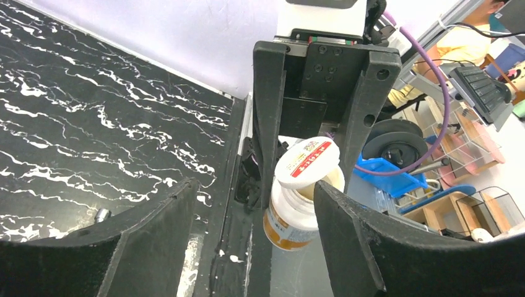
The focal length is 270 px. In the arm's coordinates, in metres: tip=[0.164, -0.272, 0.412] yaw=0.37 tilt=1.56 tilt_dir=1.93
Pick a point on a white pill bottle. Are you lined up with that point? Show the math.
White pill bottle: at (309, 163)
Where the gripper would land if it went straight down: below the picture
Offset right in the picture ≈ 0.030 m
Offset up in the picture ≈ 0.015 m
Picture right, in the arm's axes = (cos(yaw), sin(yaw)) = (cos(0.37), sin(0.37)) = (0.932, 0.362)
Picture up, in the arm's axes = (-sin(yaw), cos(yaw)) = (-0.362, 0.932)
Move = offset right × picture right + offset up × picture up = 0.030 × (0.932, 0.362) + 0.015 × (-0.362, 0.932) = (0.023, 0.025) m
New position = tip + move = (0.164, -0.272) + (0.023, 0.025) = (0.187, -0.247) m
Distance to move = √(0.023² + 0.025²) = 0.034 m
Lined up (within 0.02 m)? 0.034 ≥ 0.02, so no
